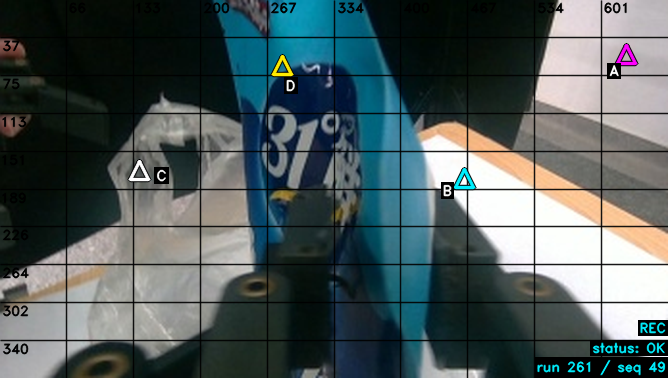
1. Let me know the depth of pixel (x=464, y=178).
Close to 44.9cm.
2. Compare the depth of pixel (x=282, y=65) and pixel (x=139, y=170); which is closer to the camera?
Pixel (x=282, y=65) is closer to the camera.
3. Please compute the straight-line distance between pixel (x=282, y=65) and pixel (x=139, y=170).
I'd say 20.5cm.
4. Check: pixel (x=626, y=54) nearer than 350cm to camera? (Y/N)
Y
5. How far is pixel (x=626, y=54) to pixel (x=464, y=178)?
Around 139.8cm, point to point.
